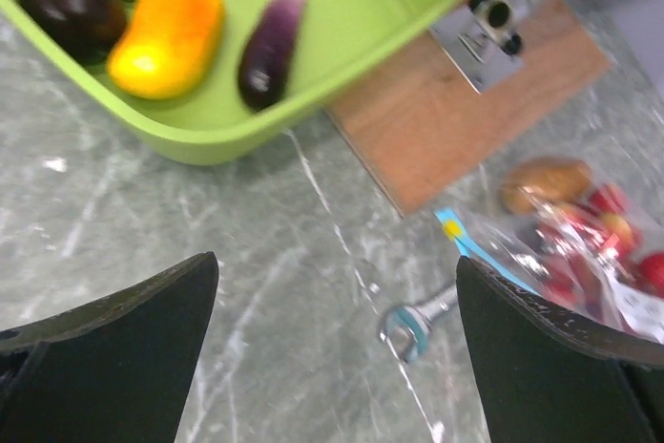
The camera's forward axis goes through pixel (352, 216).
How many mm is the eggplant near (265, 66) from the camera along each axis? The axes are x right, y down, z forward; give signed x, y, z.
(-67, -116, 317)
